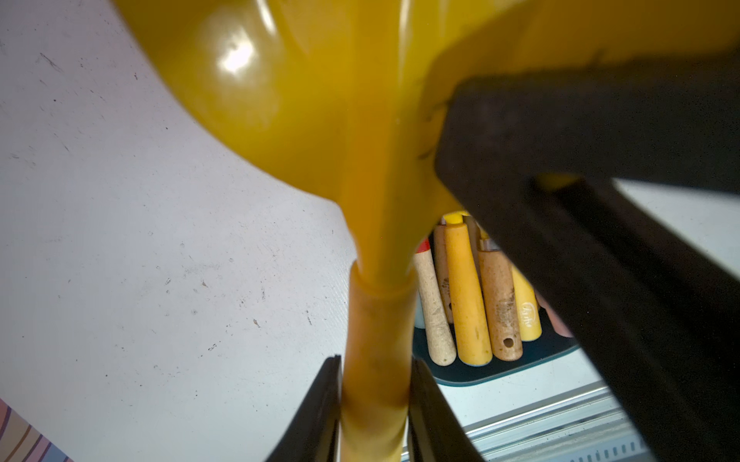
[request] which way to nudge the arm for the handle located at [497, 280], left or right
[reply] I'm going with right.
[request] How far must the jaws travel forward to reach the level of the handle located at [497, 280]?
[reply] About 88 mm, forward only.
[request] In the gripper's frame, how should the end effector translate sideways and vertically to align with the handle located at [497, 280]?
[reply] It's 91 mm to the right and 28 mm down in the gripper's frame.
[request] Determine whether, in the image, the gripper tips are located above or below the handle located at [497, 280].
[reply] The gripper tips appear below the handle located at [497, 280] in the image.
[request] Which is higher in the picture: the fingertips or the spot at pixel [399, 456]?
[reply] In the picture, the fingertips appear higher than the spot at pixel [399, 456].
